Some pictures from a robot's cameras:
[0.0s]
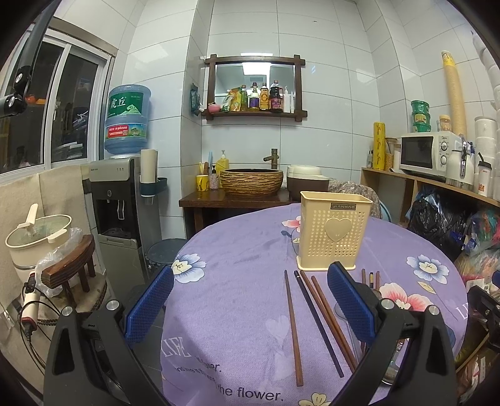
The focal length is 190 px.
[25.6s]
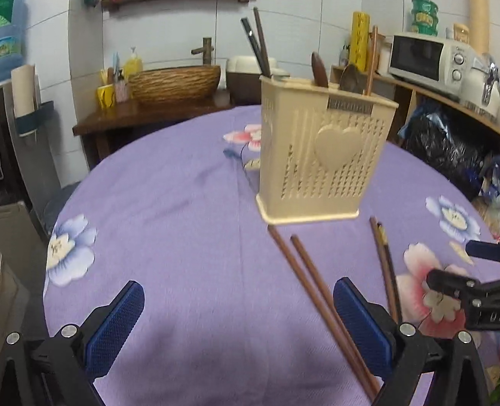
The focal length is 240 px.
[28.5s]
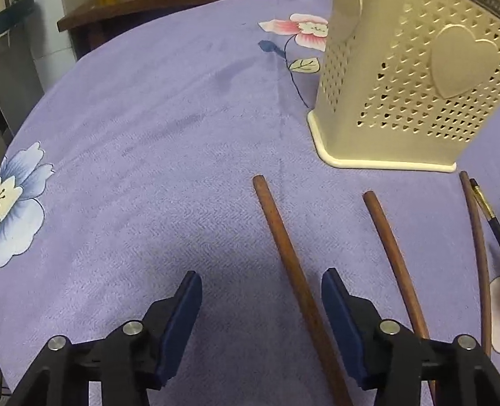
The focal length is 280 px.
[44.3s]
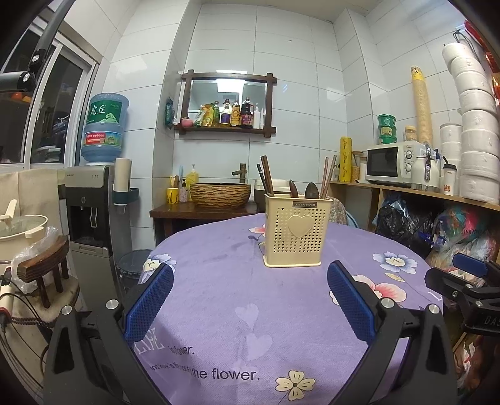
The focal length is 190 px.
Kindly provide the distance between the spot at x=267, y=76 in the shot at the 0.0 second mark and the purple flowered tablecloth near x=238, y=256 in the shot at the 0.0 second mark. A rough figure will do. Around 55 in.
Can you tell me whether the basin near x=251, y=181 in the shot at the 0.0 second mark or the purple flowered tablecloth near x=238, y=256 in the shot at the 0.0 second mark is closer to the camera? The closer one is the purple flowered tablecloth.
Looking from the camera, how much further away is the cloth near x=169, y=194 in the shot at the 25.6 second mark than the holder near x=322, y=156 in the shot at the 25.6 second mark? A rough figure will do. The cloth near x=169, y=194 in the shot at the 25.6 second mark is 3 in farther back.
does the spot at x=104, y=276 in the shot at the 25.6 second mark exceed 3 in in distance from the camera Yes.
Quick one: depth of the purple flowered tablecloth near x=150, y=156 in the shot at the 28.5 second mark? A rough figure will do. Approximately 7 in.
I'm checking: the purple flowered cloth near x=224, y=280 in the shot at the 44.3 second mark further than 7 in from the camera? Yes.
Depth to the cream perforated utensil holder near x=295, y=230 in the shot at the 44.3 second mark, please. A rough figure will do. Looks like 15 in.
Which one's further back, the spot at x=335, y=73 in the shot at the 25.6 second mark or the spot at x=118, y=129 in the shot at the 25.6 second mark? That's the spot at x=335, y=73 in the shot at the 25.6 second mark.
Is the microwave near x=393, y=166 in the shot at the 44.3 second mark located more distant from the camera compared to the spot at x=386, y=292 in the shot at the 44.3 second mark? Yes.
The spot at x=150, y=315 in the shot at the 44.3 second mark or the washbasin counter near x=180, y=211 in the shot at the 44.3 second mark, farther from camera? I think the washbasin counter near x=180, y=211 in the shot at the 44.3 second mark.
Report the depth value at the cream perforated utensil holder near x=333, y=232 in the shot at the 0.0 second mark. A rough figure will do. Close to 14 in.
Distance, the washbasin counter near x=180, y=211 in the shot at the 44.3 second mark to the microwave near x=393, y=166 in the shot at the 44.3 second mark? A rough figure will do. roughly 50 in
